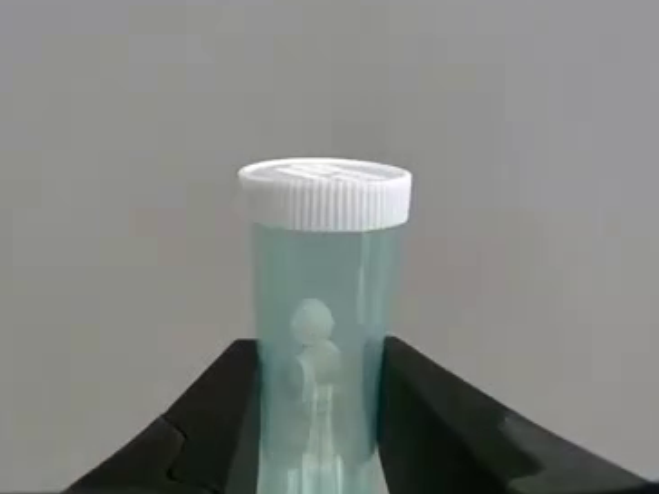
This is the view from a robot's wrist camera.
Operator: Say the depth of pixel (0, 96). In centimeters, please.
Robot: 17.0 cm
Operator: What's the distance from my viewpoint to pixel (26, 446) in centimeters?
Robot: 17.5 cm
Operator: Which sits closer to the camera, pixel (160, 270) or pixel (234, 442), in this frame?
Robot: Pixel (234, 442)
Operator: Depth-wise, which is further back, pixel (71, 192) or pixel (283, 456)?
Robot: Pixel (71, 192)
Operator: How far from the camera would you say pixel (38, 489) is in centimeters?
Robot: 17.5 cm
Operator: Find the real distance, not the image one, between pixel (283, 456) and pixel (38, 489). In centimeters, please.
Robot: 12.7 cm
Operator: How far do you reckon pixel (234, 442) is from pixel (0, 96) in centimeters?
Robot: 15.2 cm
